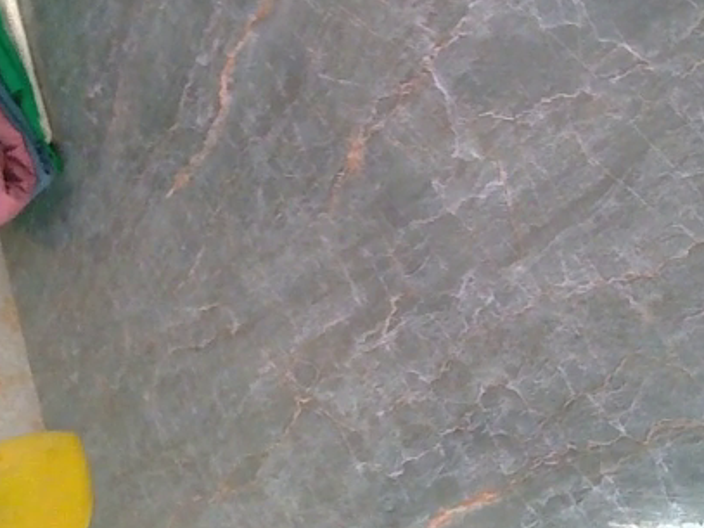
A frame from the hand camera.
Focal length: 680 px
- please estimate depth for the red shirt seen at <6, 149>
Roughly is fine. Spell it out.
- Fifty-four centimetres
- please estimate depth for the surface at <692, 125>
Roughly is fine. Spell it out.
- Twenty-one centimetres
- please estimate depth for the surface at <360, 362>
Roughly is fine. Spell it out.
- Thirty-five centimetres
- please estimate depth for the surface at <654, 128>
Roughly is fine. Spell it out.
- Twenty-two centimetres
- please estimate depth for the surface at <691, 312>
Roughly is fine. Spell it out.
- Twenty-two centimetres
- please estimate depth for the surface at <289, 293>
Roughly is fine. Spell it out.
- Thirty-eight centimetres
